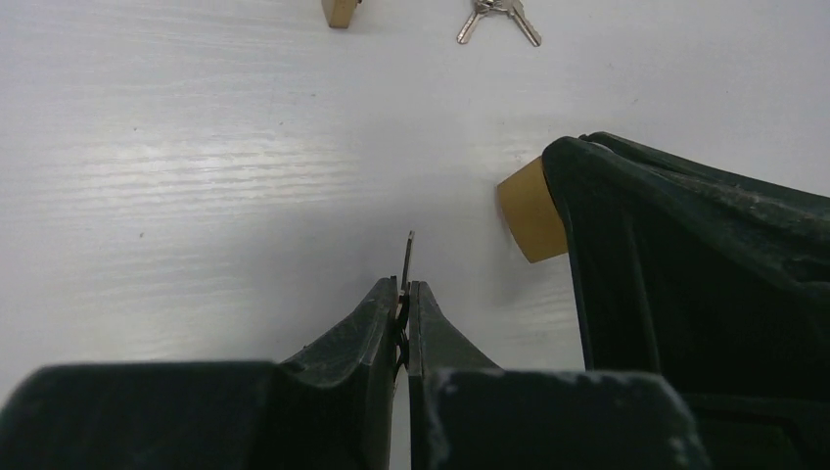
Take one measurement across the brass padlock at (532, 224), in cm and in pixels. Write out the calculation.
Physical size ≈ 3.7 cm
Edge pixels: (516, 172), (544, 259)
Apparent size = sqrt((544 - 516)^2 + (259 - 172)^2) = 91 px
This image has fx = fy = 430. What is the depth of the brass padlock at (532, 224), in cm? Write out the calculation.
Distance from the camera = focal length * physical size / apparent size = 430 * 3.7 / 91 = 17.5 cm
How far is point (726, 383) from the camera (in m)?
0.092
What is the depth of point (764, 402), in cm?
8.3
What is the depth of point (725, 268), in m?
0.090
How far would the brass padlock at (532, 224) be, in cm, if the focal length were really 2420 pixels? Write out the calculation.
Distance from the camera = focal length * physical size / apparent size = 2420 * 3.7 / 91 = 98.4 cm
